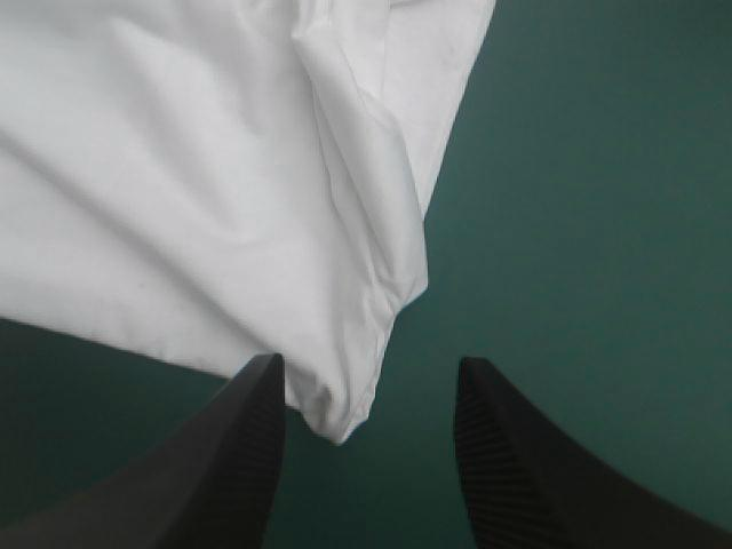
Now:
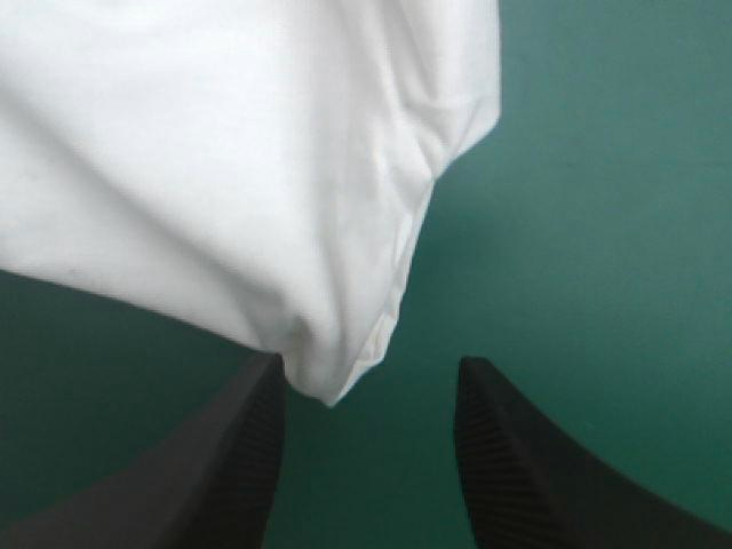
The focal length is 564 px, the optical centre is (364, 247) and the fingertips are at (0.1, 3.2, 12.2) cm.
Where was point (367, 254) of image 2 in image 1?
[358, 354]
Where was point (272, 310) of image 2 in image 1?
[307, 385]
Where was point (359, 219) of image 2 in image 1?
[356, 334]
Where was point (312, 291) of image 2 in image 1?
[330, 374]
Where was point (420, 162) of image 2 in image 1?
[387, 307]
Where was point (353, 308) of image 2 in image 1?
[353, 382]
